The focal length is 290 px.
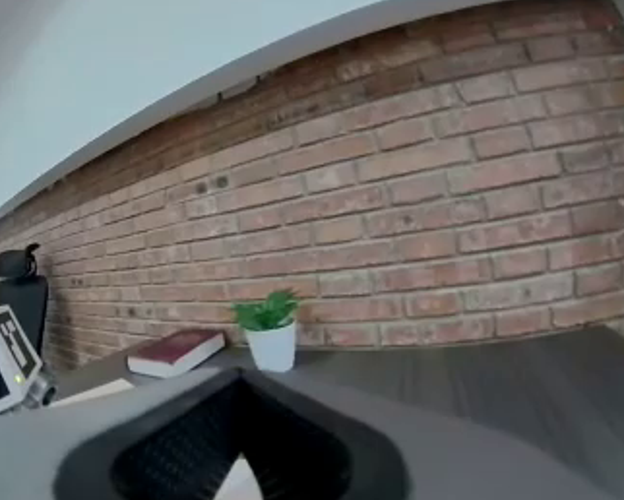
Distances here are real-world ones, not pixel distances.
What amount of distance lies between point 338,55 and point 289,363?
0.704 m

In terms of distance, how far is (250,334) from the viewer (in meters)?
0.581

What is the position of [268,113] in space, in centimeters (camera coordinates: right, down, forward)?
(-10.2, -34.4, 68.4)

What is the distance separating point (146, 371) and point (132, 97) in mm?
726

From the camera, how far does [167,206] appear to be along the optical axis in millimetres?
807

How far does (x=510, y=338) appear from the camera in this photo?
22.21 inches

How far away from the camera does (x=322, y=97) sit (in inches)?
25.21

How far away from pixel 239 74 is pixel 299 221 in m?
0.381

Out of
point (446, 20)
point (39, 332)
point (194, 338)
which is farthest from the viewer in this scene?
point (39, 332)

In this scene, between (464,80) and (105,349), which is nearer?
(464,80)

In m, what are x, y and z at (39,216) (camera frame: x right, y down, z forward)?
(-1.377, -0.157, 1.094)

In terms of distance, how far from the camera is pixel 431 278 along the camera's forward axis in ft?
2.003

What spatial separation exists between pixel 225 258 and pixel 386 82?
1.918 feet

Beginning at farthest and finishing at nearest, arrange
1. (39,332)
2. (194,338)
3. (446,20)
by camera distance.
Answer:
1. (39,332)
2. (194,338)
3. (446,20)

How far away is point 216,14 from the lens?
1.794ft

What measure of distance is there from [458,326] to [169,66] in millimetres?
907

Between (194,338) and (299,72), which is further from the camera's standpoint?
(194,338)

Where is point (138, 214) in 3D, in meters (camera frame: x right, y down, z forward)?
(-0.568, -0.115, 0.849)

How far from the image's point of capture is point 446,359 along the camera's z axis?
1.782 ft

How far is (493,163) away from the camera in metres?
0.552

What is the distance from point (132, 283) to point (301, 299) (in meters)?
0.612

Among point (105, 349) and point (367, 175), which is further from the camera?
point (105, 349)

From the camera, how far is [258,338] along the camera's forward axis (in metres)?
0.575
